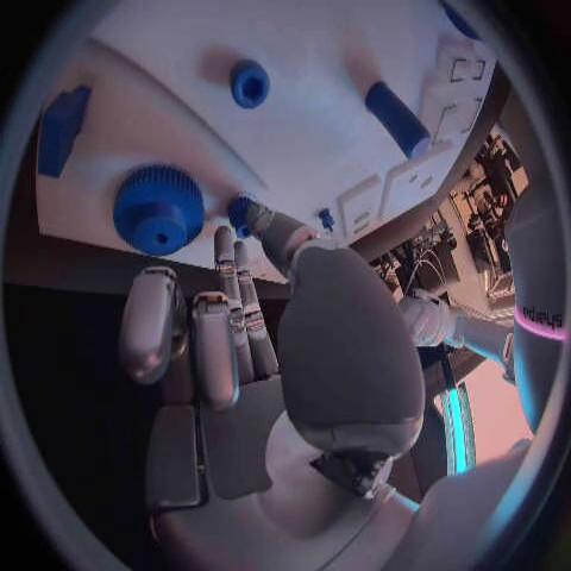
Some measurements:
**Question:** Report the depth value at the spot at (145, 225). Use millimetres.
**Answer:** roughly 70 millimeters

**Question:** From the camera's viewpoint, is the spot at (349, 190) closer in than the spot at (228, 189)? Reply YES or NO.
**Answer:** NO

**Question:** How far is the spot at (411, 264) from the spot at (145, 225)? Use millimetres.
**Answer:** roughly 948 millimeters

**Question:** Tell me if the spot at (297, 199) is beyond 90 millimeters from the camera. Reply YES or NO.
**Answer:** YES

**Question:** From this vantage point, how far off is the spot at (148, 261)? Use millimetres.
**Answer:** roughly 121 millimeters

